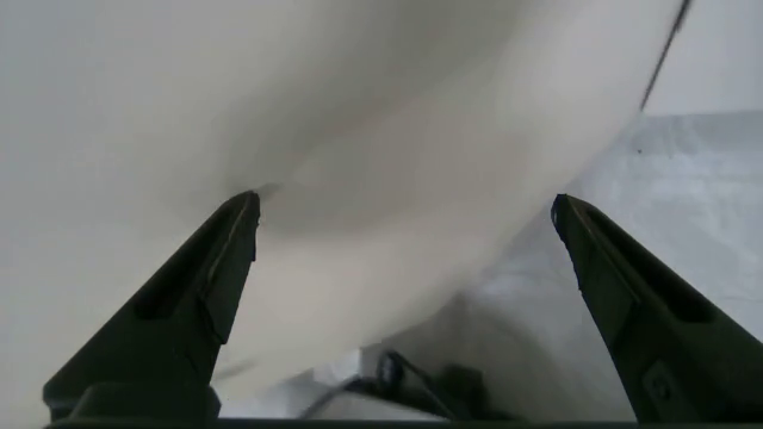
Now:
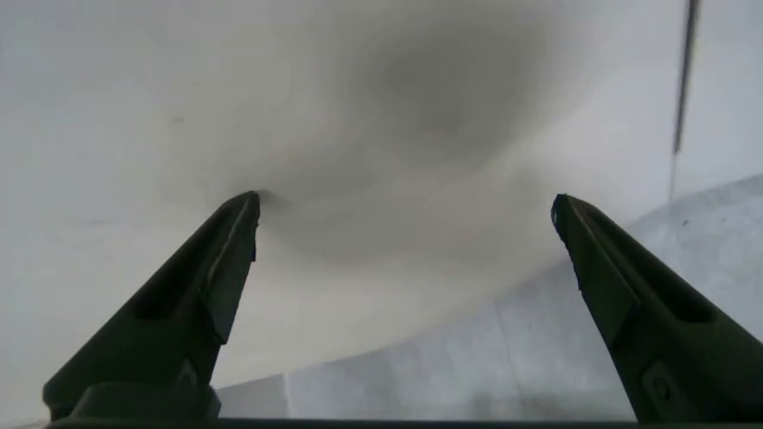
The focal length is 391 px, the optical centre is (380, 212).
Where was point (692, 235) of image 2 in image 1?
[637, 163]
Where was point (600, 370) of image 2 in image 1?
[515, 253]
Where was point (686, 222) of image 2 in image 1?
[638, 151]
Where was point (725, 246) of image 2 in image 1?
[658, 179]
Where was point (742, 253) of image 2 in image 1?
[667, 188]
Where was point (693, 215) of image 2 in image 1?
[646, 146]
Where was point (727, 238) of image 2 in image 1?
[663, 173]
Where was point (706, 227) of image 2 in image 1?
[652, 159]
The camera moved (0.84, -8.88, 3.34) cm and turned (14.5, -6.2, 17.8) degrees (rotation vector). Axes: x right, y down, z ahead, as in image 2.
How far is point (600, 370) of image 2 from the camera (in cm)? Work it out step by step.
In image 1: (515, 253)
Lens distortion: small
Corrected for the turn = (515, 253) rotated by (-14.5, 6.2, -17.8) degrees = (595, 305)
Shift in y = 305 − 370 = -65 px
Pixels from centre = 305 − 212 = 93 px
Depth = (focal length × move down − pixels from centre × move ahead) ÷ shift = (391 × (-8.88) − 93 × 3.34) ÷ (-65) = (-3472.08 − 310.62) ÷ (-65) = -3782.7 ÷ (-65) = 58.2 cm
